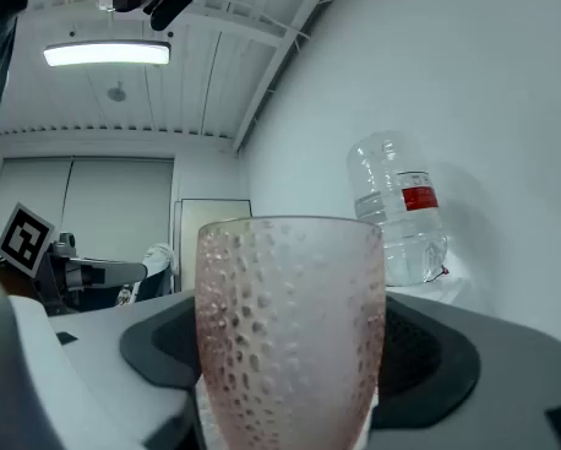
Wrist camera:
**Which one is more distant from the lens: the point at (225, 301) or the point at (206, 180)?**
The point at (206, 180).

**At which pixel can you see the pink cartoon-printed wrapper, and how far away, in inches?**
I can't see the pink cartoon-printed wrapper here.

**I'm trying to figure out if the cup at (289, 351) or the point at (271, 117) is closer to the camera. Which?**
The cup at (289, 351).

